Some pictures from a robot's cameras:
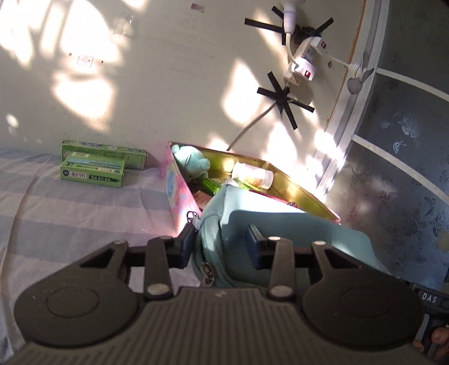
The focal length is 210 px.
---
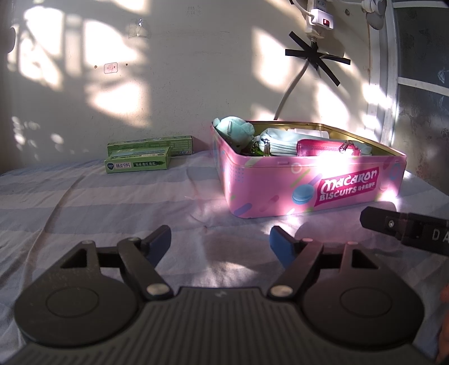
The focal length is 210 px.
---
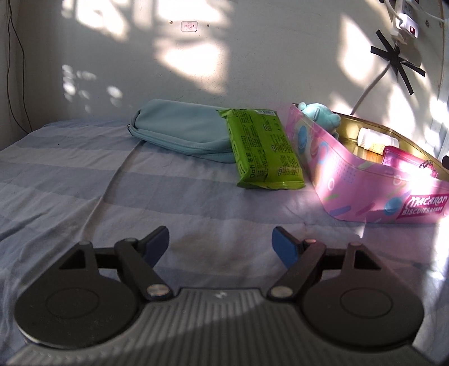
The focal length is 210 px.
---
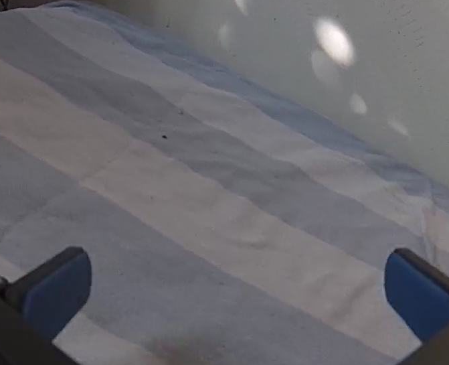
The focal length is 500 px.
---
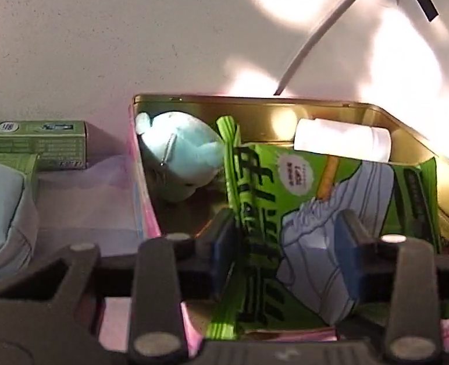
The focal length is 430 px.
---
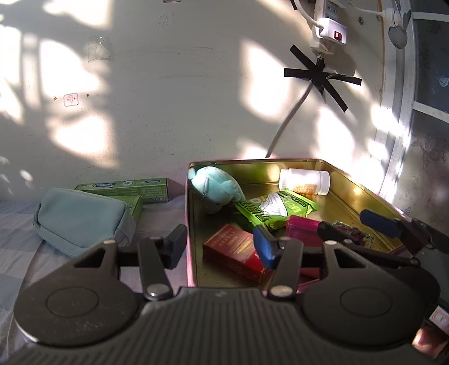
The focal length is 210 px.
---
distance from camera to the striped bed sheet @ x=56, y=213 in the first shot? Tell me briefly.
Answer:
I'd say 0.229 m.
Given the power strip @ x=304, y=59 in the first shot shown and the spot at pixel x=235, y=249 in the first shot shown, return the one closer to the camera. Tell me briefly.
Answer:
The spot at pixel x=235, y=249 in the first shot shown.
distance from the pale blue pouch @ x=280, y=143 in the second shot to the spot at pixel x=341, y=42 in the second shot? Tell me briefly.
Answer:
Around 0.441 m.
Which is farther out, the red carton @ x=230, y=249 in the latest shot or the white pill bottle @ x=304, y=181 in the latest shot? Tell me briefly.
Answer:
The white pill bottle is deeper.
